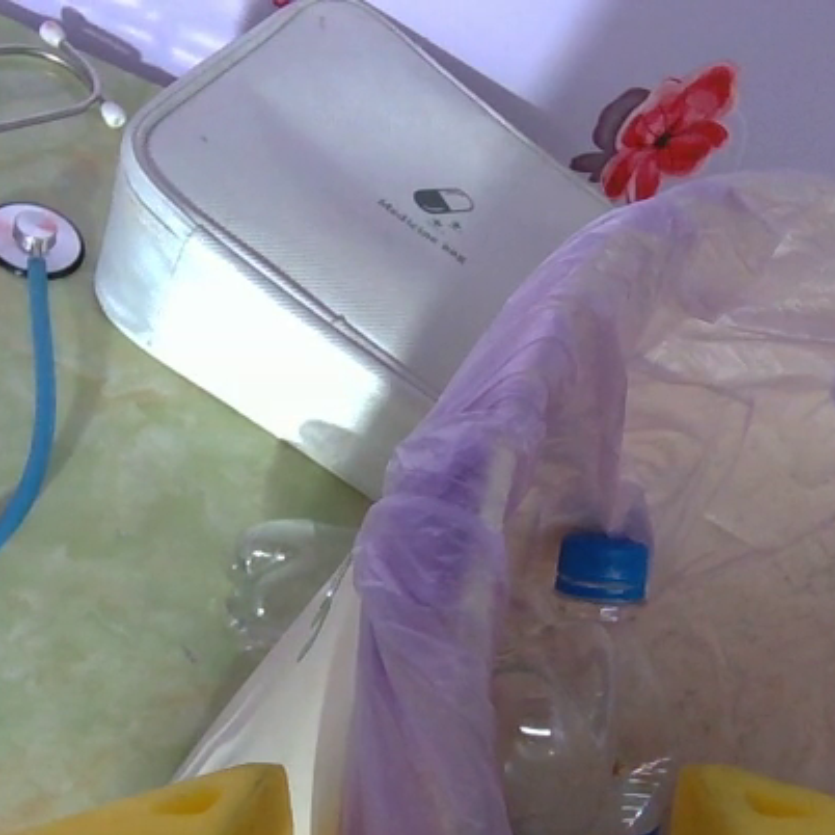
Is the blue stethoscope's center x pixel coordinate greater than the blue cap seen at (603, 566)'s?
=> no
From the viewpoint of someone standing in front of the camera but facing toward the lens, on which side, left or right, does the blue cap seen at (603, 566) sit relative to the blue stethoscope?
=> left
